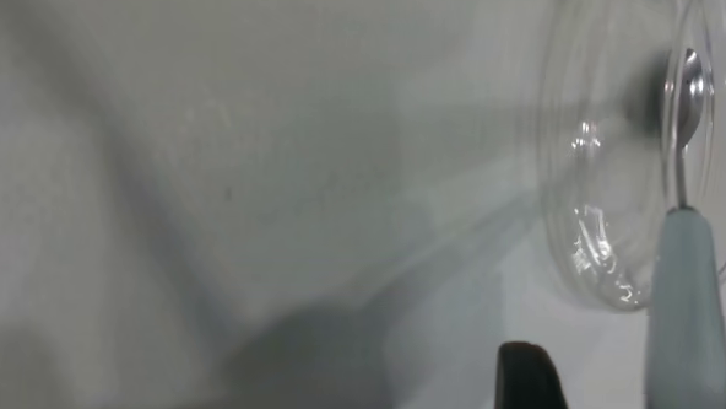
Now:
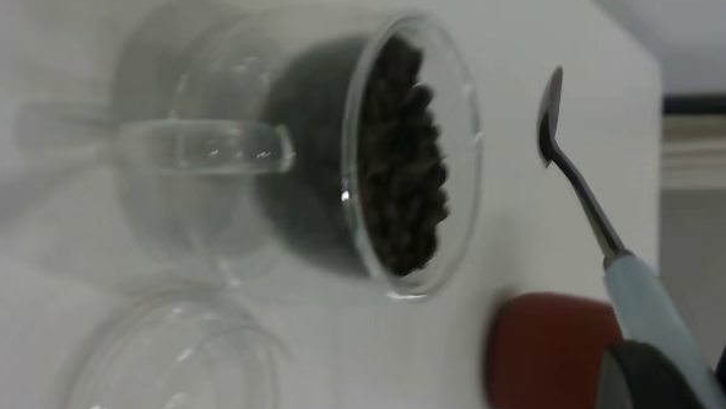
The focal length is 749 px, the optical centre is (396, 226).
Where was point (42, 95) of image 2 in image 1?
out of view
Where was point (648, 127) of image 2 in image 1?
out of view
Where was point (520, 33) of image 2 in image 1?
out of view
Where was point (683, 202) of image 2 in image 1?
out of view
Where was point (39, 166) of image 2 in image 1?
out of view
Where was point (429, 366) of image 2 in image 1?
out of view
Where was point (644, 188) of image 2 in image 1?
out of view
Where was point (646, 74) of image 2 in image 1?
out of view
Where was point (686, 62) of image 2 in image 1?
out of view
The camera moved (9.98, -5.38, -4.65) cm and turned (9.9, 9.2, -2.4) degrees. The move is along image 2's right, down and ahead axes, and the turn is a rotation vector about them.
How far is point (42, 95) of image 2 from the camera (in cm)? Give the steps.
In image 1: out of view, so can't triangulate
Depth ≈ 20.4 cm
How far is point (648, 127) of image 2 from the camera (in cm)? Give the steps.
In image 1: out of view, so can't triangulate
Depth ≈ 86.5 cm
